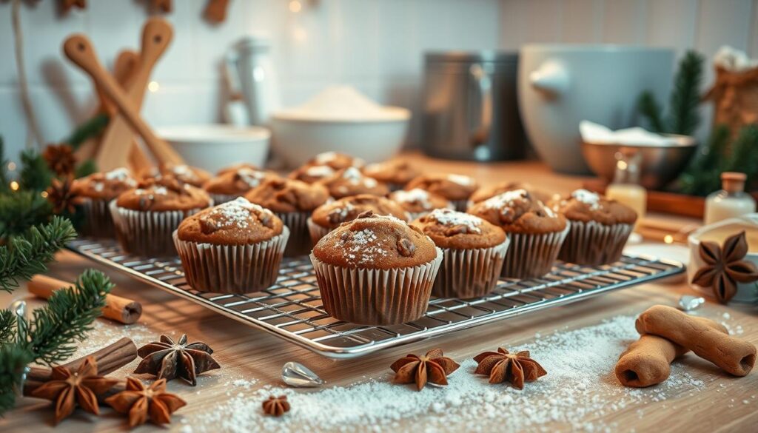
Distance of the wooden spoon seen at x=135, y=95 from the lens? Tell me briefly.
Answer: Depth: 5.5 feet.
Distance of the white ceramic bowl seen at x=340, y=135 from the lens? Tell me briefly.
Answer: Depth: 5.8 feet.
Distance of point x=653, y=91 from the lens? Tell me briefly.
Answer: Depth: 5.9 feet.
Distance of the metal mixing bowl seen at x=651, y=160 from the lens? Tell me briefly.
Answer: Depth: 5.1 feet.
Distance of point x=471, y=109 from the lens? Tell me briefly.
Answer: Depth: 6.4 feet.
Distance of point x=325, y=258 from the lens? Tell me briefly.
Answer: Depth: 3.6 feet.
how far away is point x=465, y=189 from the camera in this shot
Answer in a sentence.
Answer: I'd say 4.7 feet.
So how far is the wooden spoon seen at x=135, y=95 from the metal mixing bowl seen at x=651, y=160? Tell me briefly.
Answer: Just about 2.3 feet.
